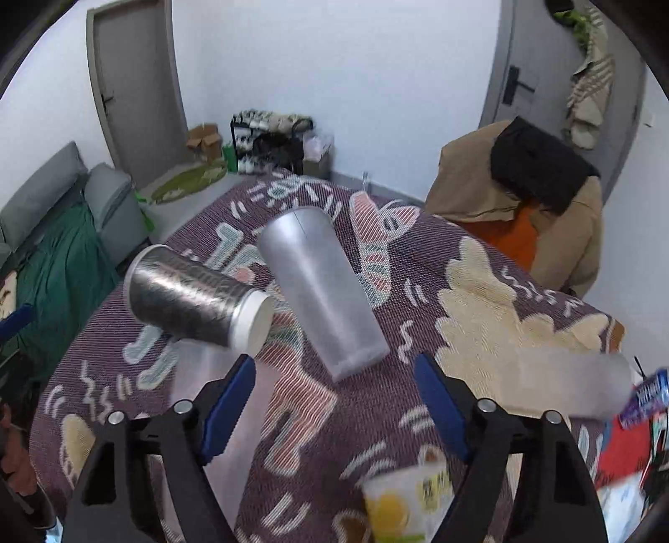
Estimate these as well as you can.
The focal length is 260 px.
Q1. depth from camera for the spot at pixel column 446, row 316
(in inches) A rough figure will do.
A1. about 10 inches

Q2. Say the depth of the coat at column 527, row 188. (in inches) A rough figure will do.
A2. about 21 inches

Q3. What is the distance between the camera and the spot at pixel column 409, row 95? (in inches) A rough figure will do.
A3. about 43 inches

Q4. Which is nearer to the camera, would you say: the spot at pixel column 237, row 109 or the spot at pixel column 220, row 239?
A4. the spot at pixel column 220, row 239

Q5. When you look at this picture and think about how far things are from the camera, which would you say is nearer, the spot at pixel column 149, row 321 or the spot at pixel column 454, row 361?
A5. the spot at pixel column 149, row 321

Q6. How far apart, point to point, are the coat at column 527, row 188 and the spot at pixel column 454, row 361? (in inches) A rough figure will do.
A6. about 24 inches

